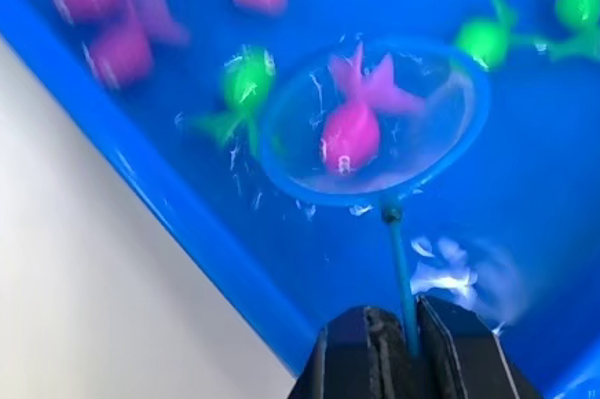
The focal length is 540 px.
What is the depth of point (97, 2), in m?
0.20
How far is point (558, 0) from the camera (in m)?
0.21
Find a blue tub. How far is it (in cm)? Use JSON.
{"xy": [566, 171], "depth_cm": 20.7}
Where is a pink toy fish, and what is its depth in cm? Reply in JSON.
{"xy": [351, 132], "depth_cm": 16.7}
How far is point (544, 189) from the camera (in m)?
0.20
